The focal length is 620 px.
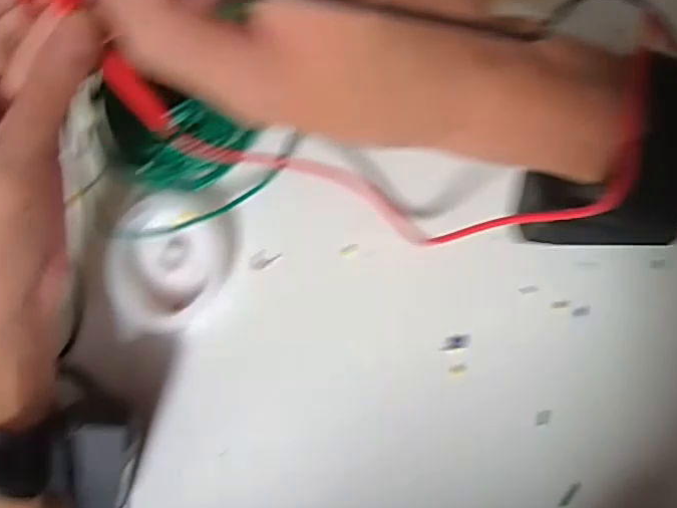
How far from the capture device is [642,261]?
0.253 meters

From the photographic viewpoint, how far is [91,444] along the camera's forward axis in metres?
0.260

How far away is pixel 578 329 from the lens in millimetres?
260

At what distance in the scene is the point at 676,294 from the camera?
0.250 meters

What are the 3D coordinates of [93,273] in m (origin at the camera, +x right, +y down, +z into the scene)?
(-0.133, 0.011, 0.315)

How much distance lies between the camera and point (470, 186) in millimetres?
276

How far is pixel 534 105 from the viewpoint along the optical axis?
0.587 feet

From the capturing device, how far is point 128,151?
1.009ft

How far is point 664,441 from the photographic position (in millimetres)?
243

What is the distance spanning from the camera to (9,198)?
0.211m
